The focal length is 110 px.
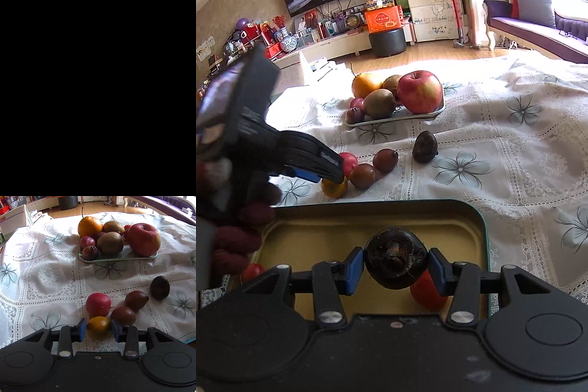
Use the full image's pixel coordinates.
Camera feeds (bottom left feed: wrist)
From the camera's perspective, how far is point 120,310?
0.170m

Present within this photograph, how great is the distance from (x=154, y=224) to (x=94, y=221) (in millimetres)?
387

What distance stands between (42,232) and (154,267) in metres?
0.331

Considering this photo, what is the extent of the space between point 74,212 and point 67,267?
192.1 cm

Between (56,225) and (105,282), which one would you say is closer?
(105,282)

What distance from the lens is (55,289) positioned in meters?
0.222

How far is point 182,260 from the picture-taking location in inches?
9.14

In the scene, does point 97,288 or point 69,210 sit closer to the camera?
point 97,288

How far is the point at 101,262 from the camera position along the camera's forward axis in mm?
230

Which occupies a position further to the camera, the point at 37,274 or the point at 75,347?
the point at 37,274

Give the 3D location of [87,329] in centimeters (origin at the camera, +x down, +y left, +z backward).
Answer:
(5.2, 1.6, -16.1)

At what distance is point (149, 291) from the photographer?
208 mm

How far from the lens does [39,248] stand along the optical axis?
26.1 cm

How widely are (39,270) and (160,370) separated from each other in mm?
257

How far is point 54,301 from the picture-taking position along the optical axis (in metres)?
0.206

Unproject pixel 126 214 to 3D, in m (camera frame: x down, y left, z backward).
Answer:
(-0.405, -0.144, -0.450)

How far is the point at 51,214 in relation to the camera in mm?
1608
